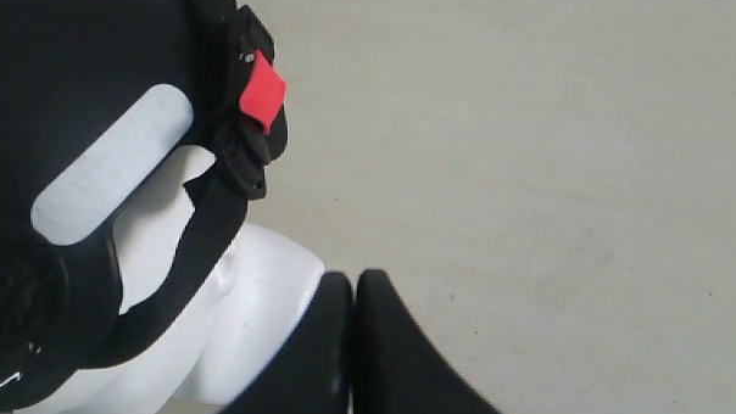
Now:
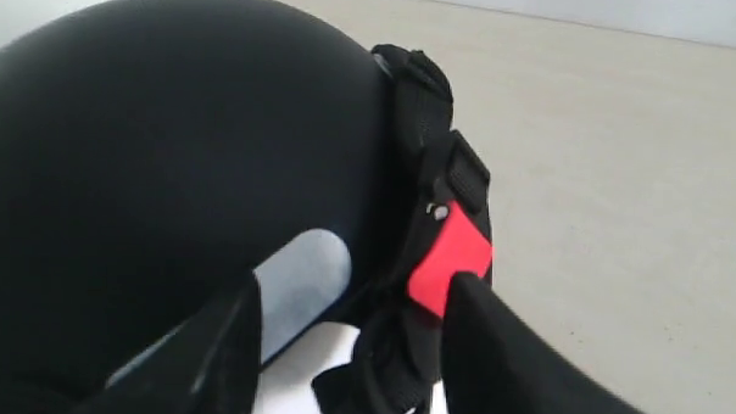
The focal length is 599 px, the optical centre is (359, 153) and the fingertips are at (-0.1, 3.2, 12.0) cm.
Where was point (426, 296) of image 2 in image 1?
[253, 110]
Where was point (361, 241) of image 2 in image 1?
[194, 91]
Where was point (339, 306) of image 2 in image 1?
[190, 134]
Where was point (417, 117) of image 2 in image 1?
[213, 2]
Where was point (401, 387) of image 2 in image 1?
[247, 169]
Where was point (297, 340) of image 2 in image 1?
[167, 159]
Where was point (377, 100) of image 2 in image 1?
out of view
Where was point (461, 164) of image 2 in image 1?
[254, 29]
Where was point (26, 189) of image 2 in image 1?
out of view
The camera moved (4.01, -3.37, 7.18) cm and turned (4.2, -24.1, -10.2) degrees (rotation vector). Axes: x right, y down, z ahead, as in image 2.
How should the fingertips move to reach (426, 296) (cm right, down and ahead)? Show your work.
In image 1: (253, 110)
Lens distortion: small
With the camera's turn undone = (253, 110) rotated by (-4.2, 24.1, 10.2) degrees = (513, 159)
Parallax in y = 159 − 296 = -137 px
Pixels from centre = 159 − 153 = 6 px
Depth = (focal length × move down − pixels from centre × move ahead) ÷ parallax = (599 × (-3.37) − 6 × 7.18) ÷ (-137) = (-2018.63 − 43.08) ÷ (-137) = -2061.71 ÷ (-137) = 15.0 cm
Right of the camera = (x − centre x) × depth ÷ focal length = (426 − 359) × 15.0 ÷ 599 = 1.7 cm
Down from the camera = (y − centre y) × depth ÷ focal length = (296 − 153) × 15.0 ÷ 599 = 3.6 cm
From the fingertips = (right, down, depth) − fingertips = (1.7, 3.6, 15.0) − (-0.1, 3.2, 12.0) = (1.8, 0.4, 3.0) cm
Between the fingers? no
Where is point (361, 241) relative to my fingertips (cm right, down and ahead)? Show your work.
In image 1: (194, 91)
Lens distortion: small
With the camera's turn undone = (194, 91) rotated by (-4.2, 24.1, 10.2) degrees = (459, 131)
Parallax in y = 131 − 241 = -110 px
Pixels from centre = 131 − 153 = -22 px
Depth = (focal length × move down − pixels from centre × move ahead) ÷ parallax = (599 × (-3.37) − (-22) × 7.18) ÷ (-110) = (-2018.63 − (-157.96)) ÷ (-110) = -1860.67 ÷ (-110) = 16.9 cm
Right of the camera = (x − centre x) × depth ÷ focal length = (361 − 359) × 16.9 ÷ 599 = 0.1 cm
Down from the camera = (y − centre y) × depth ÷ focal length = (241 − 153) × 16.9 ÷ 599 = 2.5 cm
From the fingertips = (right, down, depth) − fingertips = (0.1, 2.5, 16.9) − (-0.1, 3.2, 12.0) = (0.2, -0.7, 4.9) cm
Between the fingers? no
